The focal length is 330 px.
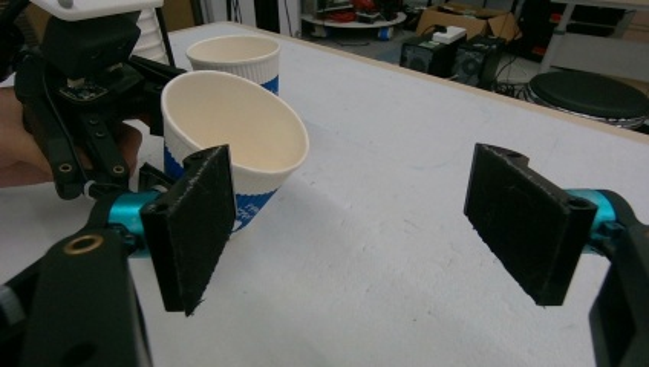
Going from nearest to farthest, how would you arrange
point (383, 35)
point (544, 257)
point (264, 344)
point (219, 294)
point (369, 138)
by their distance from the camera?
point (544, 257), point (264, 344), point (219, 294), point (369, 138), point (383, 35)

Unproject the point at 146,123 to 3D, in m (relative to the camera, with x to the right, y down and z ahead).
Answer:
(-0.123, -0.041, 0.229)

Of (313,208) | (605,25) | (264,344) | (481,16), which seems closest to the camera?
(264,344)

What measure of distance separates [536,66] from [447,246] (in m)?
2.697

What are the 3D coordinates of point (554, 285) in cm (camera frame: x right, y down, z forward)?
(5.2, 2.3, 7.5)

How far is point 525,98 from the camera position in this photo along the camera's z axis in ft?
3.460

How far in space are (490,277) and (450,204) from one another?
70 millimetres

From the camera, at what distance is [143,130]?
1.159 feet

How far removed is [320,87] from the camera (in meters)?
0.448

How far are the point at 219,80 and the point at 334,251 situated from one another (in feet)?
0.431

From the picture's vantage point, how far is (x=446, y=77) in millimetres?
1774

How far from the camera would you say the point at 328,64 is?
520 mm

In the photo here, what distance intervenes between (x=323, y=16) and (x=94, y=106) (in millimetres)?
3403

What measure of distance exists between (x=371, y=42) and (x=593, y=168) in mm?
3124

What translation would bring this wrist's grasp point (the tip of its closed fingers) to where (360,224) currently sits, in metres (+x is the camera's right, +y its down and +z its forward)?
(0.018, 0.024, 0.136)

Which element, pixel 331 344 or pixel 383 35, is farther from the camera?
pixel 383 35

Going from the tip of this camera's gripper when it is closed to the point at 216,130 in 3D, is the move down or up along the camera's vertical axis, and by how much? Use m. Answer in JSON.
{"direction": "up", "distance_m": 0.038}

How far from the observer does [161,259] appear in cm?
7.1

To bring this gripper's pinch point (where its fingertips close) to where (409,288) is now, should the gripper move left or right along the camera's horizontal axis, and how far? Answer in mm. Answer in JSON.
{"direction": "right", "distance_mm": 44}

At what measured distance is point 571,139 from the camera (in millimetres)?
346

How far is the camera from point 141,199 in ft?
0.268

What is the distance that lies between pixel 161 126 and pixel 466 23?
2.662 m

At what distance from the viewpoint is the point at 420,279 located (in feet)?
0.692

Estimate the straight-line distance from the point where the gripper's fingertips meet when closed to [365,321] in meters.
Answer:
0.106

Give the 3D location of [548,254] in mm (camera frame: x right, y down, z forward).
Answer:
(50, 16, 73)

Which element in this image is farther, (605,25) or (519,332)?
(605,25)

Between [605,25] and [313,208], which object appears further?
[605,25]
